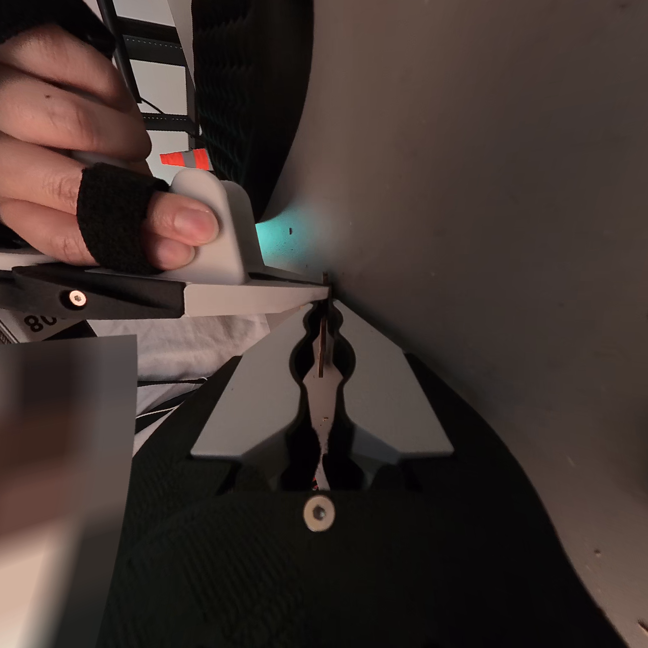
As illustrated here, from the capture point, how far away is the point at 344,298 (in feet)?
0.478

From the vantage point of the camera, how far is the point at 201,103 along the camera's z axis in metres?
0.218

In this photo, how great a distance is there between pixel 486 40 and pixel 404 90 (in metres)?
0.025

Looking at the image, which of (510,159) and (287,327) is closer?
(510,159)

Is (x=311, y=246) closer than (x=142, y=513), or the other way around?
(x=142, y=513)

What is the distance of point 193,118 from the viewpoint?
155.5cm

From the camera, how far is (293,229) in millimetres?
178

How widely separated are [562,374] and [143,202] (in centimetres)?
13.9

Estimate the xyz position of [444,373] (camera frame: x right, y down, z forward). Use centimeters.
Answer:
(4.4, 1.8, 9.8)

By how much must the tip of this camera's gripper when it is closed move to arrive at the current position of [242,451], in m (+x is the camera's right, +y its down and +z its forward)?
(-0.018, 0.043, -0.089)

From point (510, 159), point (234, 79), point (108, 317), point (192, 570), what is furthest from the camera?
point (234, 79)

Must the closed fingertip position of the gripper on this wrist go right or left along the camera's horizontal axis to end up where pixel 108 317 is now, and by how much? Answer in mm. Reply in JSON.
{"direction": "left", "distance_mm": 84}

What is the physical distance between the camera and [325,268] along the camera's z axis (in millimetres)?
154

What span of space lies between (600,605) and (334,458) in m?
0.160

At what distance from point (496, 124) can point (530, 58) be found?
0.037 feet

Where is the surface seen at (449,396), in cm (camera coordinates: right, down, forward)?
(3.6, 2.1, 7.9)

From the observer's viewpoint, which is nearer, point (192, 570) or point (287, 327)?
point (192, 570)

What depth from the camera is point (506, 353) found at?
0.077 m

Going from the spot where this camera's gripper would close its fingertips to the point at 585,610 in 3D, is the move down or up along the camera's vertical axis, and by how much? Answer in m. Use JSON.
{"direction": "down", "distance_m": 0.058}

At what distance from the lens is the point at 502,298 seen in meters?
0.073

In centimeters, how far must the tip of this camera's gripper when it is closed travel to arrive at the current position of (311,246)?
3.5

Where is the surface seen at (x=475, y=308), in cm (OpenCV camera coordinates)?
(4.5, -0.5, 8.1)

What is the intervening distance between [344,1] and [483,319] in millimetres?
117

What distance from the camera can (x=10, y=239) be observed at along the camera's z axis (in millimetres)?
111

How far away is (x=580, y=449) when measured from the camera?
2.63 inches

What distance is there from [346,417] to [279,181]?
0.162 metres

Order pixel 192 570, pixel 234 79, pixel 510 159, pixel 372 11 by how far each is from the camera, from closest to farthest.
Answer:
pixel 192 570 → pixel 510 159 → pixel 372 11 → pixel 234 79
